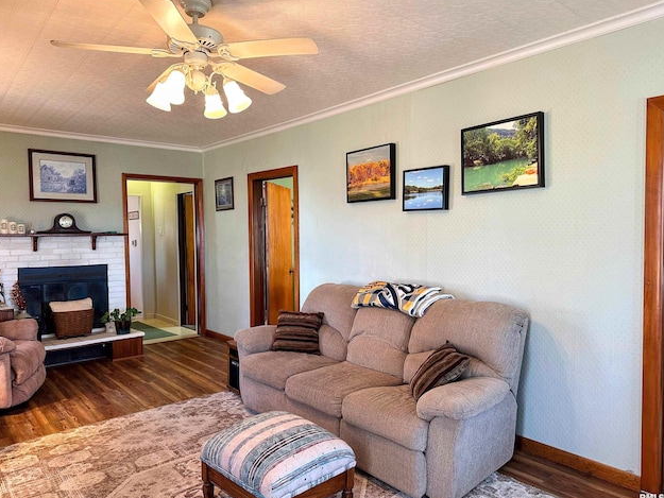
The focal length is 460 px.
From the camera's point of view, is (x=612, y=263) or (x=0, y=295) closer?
(x=612, y=263)

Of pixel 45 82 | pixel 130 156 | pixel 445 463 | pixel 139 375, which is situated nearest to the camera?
pixel 445 463

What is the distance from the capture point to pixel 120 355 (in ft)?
16.8

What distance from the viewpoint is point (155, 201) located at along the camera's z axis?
7490 mm

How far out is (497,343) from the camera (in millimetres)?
2618

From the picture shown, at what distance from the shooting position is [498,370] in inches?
102

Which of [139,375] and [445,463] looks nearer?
[445,463]

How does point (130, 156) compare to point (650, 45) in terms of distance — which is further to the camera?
point (130, 156)

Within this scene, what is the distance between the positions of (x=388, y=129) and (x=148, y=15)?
203 cm

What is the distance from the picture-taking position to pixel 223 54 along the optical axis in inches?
87.4

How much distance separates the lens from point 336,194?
4.34 m

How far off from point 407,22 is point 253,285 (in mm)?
3664

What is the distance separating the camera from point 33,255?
16.2 ft

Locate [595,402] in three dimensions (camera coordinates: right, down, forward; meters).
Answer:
(1.52, 0.89, 2.62)

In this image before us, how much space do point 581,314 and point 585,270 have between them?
0.26 meters

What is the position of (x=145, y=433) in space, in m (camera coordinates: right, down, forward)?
(-1.31, 1.30, 3.21)

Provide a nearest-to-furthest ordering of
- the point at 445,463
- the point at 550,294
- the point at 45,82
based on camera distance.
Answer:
the point at 445,463, the point at 550,294, the point at 45,82

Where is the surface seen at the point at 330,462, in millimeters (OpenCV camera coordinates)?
(-5, 982, 2098)

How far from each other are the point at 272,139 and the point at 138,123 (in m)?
1.38

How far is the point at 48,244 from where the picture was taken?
5043 mm

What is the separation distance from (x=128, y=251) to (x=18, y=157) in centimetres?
149

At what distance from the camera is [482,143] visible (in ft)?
10.1

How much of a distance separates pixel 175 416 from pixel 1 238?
291 centimetres
